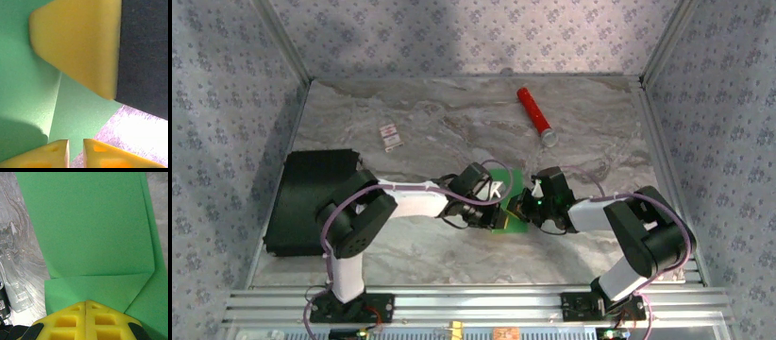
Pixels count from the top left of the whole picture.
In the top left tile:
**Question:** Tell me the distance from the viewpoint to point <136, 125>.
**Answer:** It's 6.0 in away.

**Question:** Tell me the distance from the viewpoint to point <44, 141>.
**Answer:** It's 3.7 in away.

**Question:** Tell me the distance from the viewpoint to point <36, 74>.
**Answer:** It's 3.2 in away.

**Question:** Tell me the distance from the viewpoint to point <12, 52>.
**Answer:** It's 2.9 in away.

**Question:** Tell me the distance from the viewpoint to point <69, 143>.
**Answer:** It's 4.2 in away.

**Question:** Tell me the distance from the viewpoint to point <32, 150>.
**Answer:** It's 3.0 in away.

